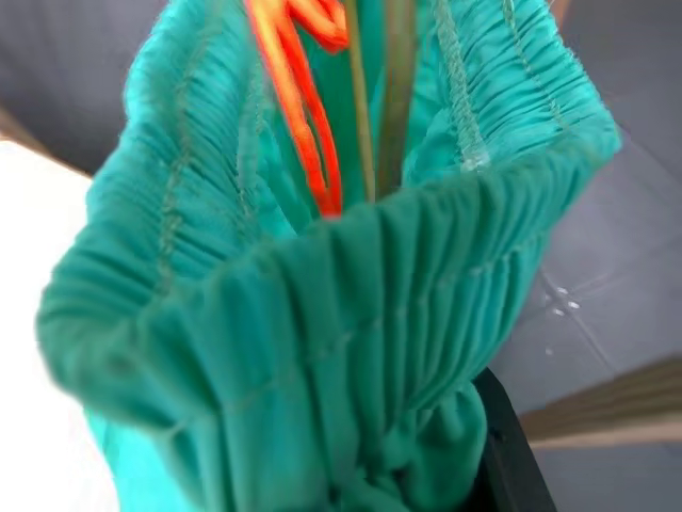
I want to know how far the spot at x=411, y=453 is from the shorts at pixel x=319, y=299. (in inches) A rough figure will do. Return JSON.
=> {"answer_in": 1}
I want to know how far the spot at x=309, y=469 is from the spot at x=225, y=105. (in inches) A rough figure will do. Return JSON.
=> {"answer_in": 3}
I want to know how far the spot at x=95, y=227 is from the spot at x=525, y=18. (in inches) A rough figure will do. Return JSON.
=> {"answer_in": 4}
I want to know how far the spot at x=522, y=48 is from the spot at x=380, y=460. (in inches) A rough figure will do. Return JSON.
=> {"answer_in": 4}
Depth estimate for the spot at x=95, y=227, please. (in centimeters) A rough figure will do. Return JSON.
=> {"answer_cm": 7}
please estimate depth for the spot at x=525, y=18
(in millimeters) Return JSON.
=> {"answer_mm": 101}
